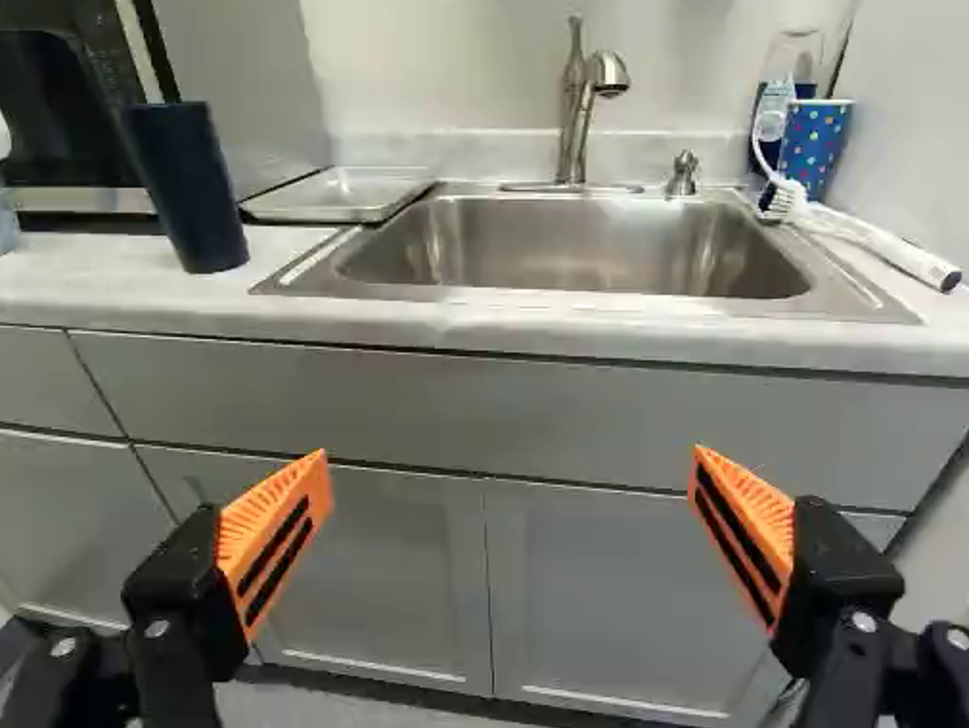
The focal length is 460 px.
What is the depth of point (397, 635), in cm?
76.3
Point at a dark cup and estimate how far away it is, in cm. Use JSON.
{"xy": [179, 158], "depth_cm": 44.9}
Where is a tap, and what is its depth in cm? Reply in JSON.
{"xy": [600, 73], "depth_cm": 58.0}
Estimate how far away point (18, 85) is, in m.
0.55
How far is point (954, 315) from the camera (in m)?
0.40
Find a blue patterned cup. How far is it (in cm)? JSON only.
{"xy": [818, 121], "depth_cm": 66.4}
